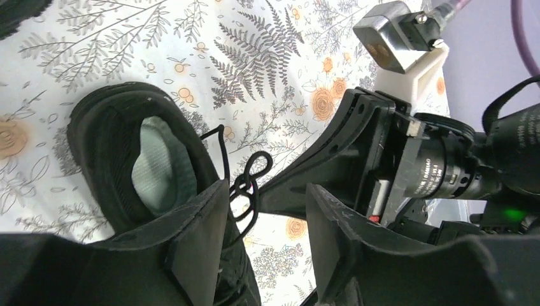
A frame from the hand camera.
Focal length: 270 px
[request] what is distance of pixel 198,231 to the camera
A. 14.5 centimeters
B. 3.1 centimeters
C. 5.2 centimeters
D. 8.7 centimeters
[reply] D. 8.7 centimeters
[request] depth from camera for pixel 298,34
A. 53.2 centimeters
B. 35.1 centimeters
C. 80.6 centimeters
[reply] B. 35.1 centimeters
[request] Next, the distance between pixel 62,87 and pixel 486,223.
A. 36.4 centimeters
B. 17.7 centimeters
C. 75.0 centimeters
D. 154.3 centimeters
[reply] A. 36.4 centimeters
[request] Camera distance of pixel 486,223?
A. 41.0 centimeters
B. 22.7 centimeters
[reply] B. 22.7 centimeters
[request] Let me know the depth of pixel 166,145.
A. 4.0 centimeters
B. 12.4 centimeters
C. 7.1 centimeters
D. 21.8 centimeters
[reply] D. 21.8 centimeters
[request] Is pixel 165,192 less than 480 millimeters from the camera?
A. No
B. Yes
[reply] B. Yes
